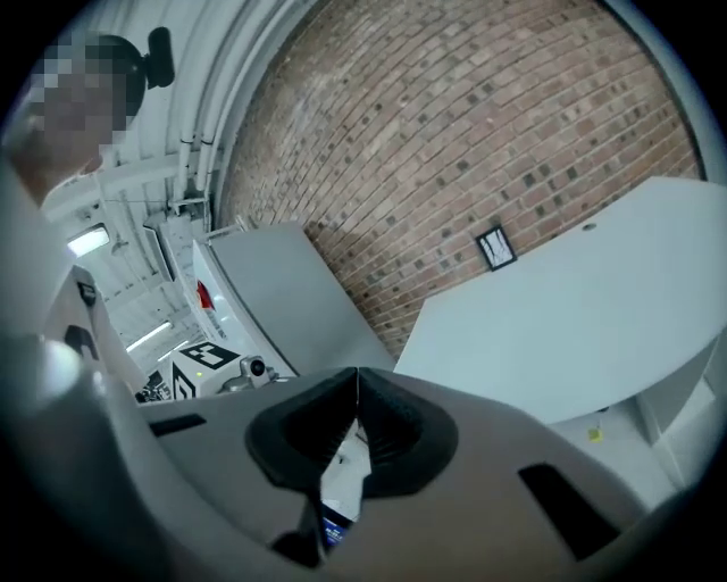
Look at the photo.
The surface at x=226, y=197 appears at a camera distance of 1361 millimeters.
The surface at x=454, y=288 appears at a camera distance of 712 millimeters.
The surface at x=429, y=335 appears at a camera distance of 533 millimeters.
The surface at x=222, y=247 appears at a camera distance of 585 millimeters.
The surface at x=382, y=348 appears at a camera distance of 997 millimeters.
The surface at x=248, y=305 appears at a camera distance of 588 millimeters.
